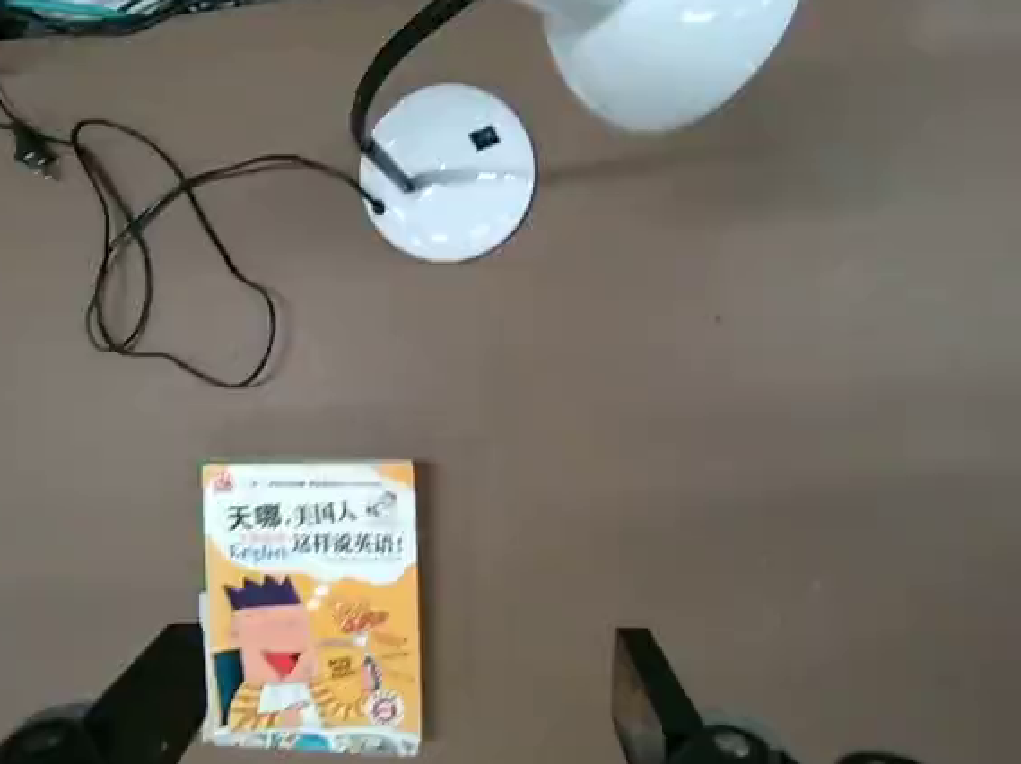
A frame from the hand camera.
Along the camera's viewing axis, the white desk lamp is 55.8 cm out.
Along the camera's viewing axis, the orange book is 56.6 cm out.
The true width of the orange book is 18.3 cm.
